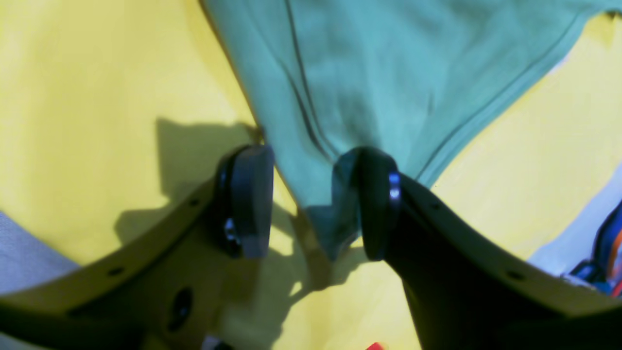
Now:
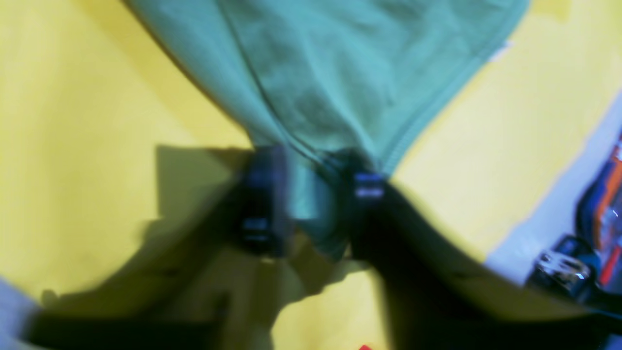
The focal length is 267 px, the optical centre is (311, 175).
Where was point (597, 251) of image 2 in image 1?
[609, 279]
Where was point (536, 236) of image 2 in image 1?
[559, 257]
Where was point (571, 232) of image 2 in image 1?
[590, 258]
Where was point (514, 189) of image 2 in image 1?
[547, 209]
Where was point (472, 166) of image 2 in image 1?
[513, 182]
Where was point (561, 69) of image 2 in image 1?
[614, 95]
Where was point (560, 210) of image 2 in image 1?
[583, 235]
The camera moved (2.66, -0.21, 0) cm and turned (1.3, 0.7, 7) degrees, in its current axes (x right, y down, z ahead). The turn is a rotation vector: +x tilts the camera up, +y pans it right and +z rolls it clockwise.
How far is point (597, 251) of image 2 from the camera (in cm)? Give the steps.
Match in image 1: (609, 279)
Lens distortion: too large to triangulate
Estimated depth ≈ 30.2 cm
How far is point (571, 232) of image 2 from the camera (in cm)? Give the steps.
Match in image 1: (590, 258)
Lens distortion: small
Without the rotation = (590, 258) rotated by (-1.3, -0.7, -7) degrees = (593, 229)
Parallax in x = 593 − 571 = 22 px
Pixels from centre = 593 − 311 = 282 px
Depth = (focal length × move right − pixels from centre × move ahead) ÷ parallax = (267 × 2.66 − 282 × 0) ÷ 22 = (710.22 − 0) ÷ 22 = 710.22 ÷ 22 = 32.3 cm
